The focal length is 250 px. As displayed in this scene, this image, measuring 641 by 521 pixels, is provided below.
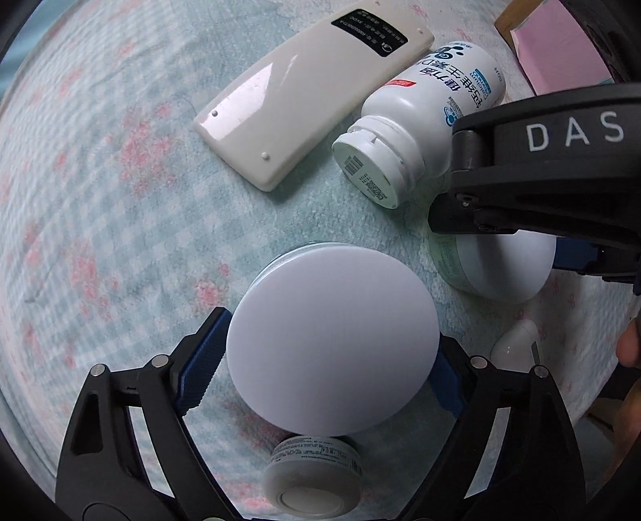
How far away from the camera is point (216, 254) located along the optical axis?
0.113m

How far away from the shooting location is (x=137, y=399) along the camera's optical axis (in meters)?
0.051

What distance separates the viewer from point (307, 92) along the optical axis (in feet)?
0.324

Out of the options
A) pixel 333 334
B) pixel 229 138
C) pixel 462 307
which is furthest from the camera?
pixel 462 307

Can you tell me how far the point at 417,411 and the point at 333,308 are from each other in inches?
4.59

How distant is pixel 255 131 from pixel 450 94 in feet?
0.279

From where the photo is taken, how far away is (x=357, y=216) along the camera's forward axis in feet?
0.385

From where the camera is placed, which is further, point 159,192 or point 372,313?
point 159,192

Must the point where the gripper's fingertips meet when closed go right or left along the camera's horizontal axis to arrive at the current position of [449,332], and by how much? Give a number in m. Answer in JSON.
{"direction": "right", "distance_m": 0.073}

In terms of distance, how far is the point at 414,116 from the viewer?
0.078 meters

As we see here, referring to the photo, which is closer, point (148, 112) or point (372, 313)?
point (372, 313)

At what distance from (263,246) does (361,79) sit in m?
0.095

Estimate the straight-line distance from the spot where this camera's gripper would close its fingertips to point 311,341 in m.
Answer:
0.066

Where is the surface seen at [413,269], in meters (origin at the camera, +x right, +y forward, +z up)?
(0.047, 0.120, -0.012)

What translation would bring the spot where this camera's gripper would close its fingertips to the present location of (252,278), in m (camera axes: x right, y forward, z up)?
(-0.032, -0.016, 0.019)

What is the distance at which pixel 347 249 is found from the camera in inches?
2.59

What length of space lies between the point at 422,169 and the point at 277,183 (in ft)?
0.205

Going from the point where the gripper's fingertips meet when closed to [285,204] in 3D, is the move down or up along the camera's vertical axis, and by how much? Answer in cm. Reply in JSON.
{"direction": "up", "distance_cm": 5.4}

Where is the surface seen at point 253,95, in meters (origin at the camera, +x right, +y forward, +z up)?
(-0.031, 0.097, 0.070)

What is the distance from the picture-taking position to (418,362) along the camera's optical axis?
0.069 m

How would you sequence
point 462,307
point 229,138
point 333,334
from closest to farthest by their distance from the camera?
point 333,334, point 229,138, point 462,307

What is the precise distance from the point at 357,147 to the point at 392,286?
0.049 meters

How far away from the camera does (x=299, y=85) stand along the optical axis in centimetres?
9.8

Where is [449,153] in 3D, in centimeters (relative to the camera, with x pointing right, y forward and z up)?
(5.2, 8.5, 3.7)

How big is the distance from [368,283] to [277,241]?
60 mm

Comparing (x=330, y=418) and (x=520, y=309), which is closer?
(x=330, y=418)

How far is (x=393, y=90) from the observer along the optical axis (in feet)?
0.266
